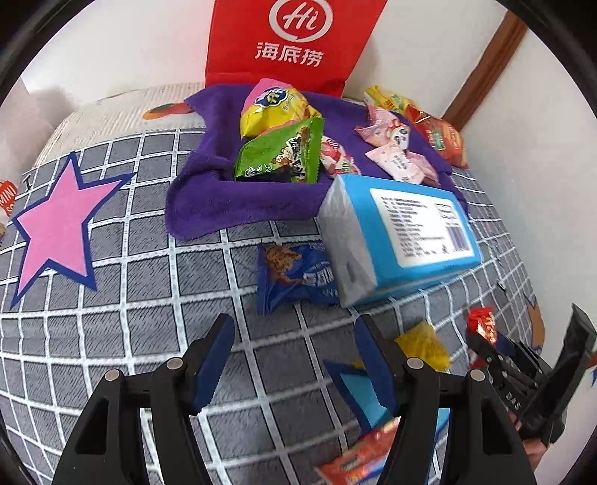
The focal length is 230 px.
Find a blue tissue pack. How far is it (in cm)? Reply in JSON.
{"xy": [403, 235], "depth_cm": 14.8}
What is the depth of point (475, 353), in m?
0.18
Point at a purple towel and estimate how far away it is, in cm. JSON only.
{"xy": [209, 190], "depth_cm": 14.9}
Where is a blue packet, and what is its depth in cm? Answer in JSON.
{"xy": [295, 276], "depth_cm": 15.8}
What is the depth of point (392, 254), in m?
0.14
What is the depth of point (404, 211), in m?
0.16
